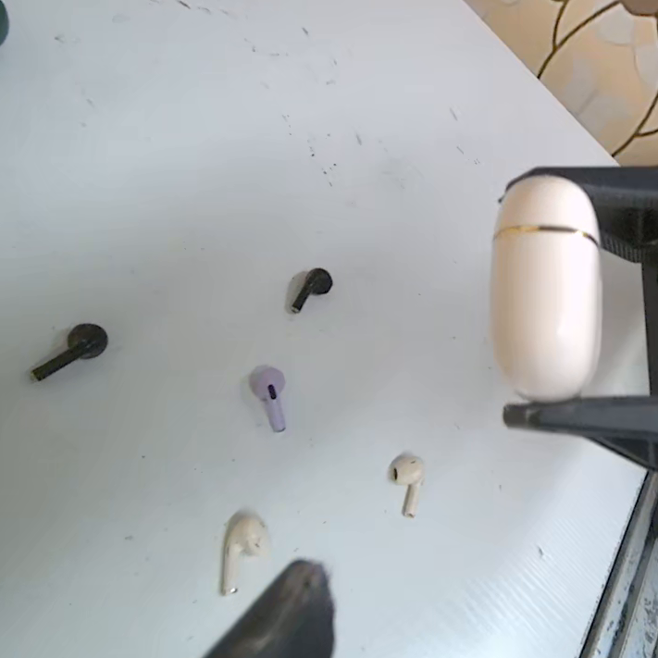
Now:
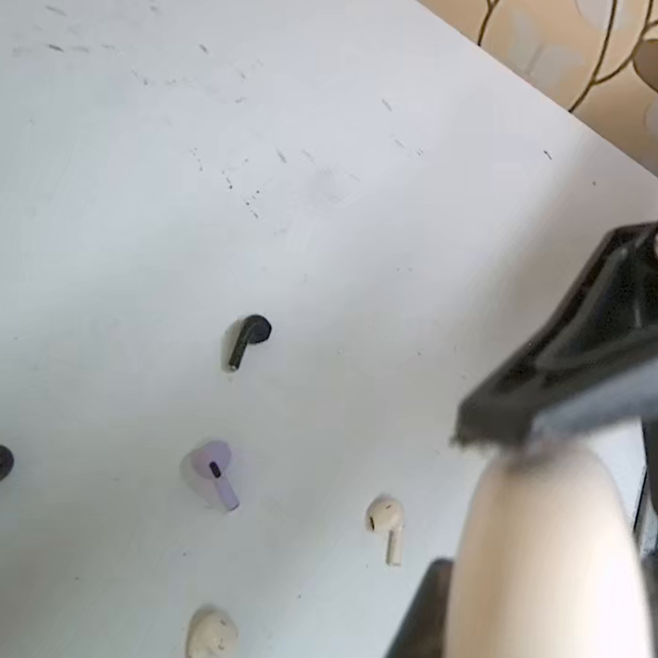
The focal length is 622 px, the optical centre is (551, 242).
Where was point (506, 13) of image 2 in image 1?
[568, 56]
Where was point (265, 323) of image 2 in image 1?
[327, 278]
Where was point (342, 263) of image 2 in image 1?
[398, 242]
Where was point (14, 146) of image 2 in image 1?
[140, 79]
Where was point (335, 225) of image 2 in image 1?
[396, 208]
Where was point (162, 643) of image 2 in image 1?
[206, 531]
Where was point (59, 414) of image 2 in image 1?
[147, 313]
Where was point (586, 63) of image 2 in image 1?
[634, 115]
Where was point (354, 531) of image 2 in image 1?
[378, 478]
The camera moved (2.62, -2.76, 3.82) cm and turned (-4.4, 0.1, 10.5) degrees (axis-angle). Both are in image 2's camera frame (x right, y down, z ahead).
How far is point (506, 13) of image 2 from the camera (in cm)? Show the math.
In image 1: (568, 56)
Lens distortion: small, but non-square pixels can throw off triangulation
Estimated depth ≈ 72.1 cm
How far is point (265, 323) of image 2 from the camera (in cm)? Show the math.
In image 1: (327, 278)
Lens distortion: small
Without the rotation = (327, 278) rotated by (4.4, -0.1, -10.5) degrees = (333, 271)
Disparity in x = 333 − 265 = 68 px
Pixels from centre = 333 − 551 = -218 px
Depth = (focal length × move right − pixels from centre × move ahead) ÷ disparity = (622 × 2.62 − (-218) × 3.82) ÷ 68 = (1629.64 − (-832.76)) ÷ 68 = 2462.4 ÷ 68 = 36.2 cm
